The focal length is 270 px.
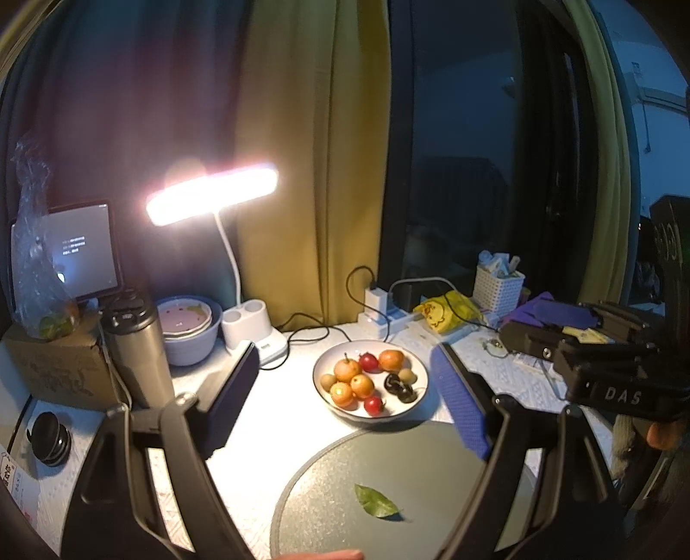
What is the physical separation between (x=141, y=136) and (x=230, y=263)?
286 mm

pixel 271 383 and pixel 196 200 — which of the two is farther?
pixel 271 383

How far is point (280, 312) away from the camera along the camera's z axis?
0.511 m

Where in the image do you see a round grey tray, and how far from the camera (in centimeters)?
(409, 473), 24.1 centimeters

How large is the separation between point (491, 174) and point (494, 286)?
38.7 cm

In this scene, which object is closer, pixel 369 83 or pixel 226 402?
pixel 226 402

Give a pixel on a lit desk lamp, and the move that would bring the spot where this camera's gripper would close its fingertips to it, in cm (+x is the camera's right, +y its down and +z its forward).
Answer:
(211, 195), offset (-14.1, -12.5, 11.9)

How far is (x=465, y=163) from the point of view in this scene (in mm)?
611

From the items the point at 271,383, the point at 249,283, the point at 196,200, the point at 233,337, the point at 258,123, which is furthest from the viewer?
the point at 249,283

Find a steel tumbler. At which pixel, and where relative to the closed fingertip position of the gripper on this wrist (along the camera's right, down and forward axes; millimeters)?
[135, 345], offset (-249, 45, 106)

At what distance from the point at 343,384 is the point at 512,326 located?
10.39 inches

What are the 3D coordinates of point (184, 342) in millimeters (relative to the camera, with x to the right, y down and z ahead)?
(-239, 96, 339)

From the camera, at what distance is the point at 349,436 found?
298 millimetres

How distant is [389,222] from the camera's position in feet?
1.859

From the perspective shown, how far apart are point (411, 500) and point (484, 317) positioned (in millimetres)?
432

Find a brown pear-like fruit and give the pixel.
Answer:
(348, 370)

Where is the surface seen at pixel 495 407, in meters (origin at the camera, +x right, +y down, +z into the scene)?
(0.049, 0.042, 0.068)

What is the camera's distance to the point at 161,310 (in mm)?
399

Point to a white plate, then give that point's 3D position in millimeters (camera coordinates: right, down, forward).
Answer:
[416,396], at (106, 170, 344)

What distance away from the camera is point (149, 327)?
0.833 feet

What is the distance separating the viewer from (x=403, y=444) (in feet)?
0.928

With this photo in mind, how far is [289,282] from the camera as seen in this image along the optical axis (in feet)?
1.579
